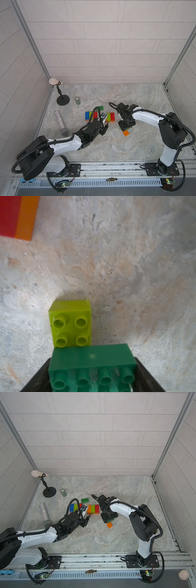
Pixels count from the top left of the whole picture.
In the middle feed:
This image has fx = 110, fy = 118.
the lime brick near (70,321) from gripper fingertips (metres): 0.040
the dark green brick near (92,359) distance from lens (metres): 0.080
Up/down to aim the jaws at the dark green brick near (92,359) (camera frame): up
